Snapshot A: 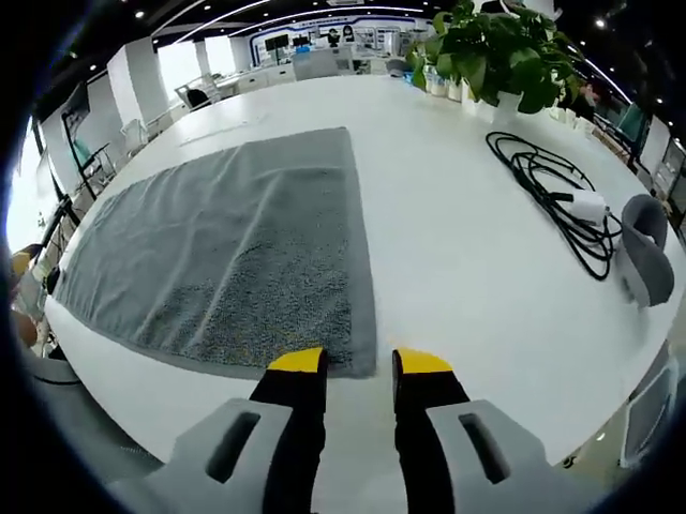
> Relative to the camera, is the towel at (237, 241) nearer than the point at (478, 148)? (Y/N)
Y.
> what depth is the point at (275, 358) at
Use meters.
Approximately 0.125 m.
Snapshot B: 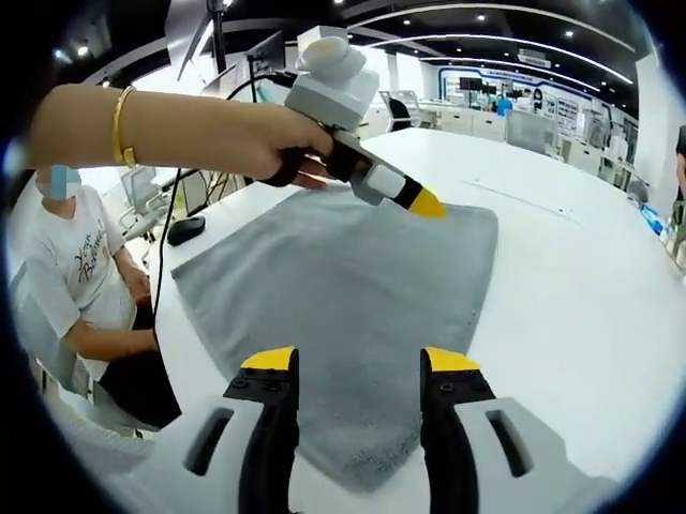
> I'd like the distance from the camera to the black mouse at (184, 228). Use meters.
Approximately 0.360 m.
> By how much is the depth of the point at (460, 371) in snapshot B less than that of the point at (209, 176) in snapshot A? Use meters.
0.193 m.
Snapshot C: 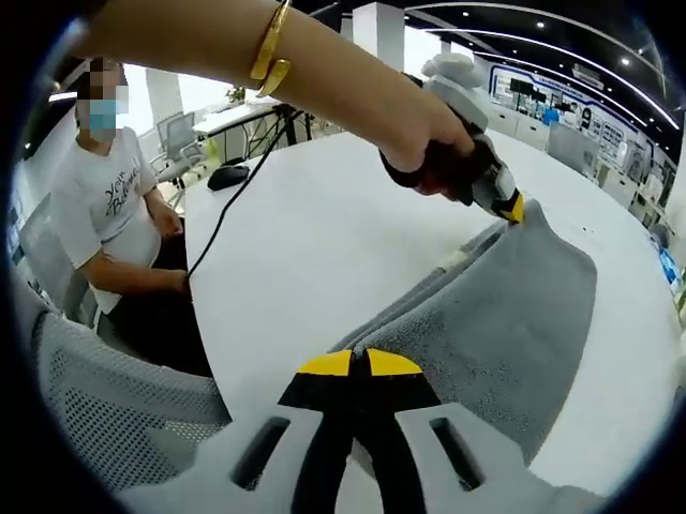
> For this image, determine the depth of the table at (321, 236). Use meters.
Approximately 0.280 m.
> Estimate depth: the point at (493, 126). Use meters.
Approximately 2.114 m.
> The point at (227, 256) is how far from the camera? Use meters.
Approximately 0.260 m.
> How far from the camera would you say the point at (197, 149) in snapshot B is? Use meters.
Approximately 0.117 m.
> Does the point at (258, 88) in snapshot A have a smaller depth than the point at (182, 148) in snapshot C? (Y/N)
N.
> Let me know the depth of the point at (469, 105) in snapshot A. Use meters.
Approximately 0.397 m.
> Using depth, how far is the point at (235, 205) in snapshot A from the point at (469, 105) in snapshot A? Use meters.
Approximately 0.524 m.
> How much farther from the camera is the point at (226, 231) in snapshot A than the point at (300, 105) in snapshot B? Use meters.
0.047 m.
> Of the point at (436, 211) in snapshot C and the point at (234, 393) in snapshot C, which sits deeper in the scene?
The point at (436, 211) in snapshot C.
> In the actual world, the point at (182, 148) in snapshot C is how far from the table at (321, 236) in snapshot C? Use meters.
Approximately 2.734 m.
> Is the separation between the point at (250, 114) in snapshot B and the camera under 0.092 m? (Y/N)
N.
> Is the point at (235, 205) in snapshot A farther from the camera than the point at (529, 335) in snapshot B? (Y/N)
Y.
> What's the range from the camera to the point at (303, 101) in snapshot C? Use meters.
Approximately 0.102 m.
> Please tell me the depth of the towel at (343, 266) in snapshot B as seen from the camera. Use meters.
Approximately 0.263 m.
